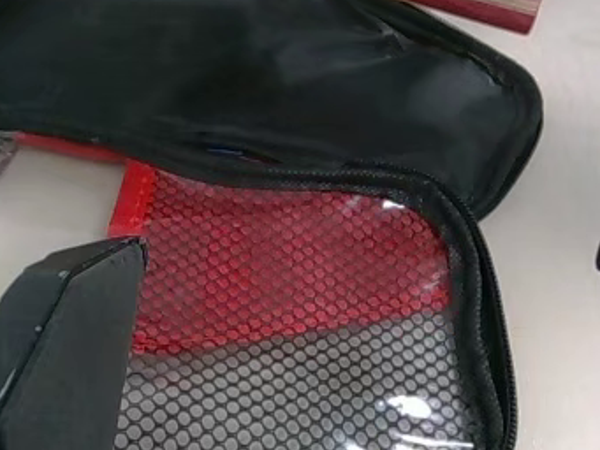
- Between the point at column 537, row 227 and the point at column 148, row 449, which is at greater depth? Format: JSON
- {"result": "point at column 537, row 227"}
- Between the point at column 446, row 122 and the point at column 275, row 269, which is at greater depth? Format: JSON
- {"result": "point at column 446, row 122"}
- Between the point at column 470, row 217 and the point at column 402, row 153, which is at greater depth? Format: JSON
- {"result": "point at column 402, row 153"}
- The point at column 291, row 62 — depth, in cm? Format: JSON
- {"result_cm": 30.0}
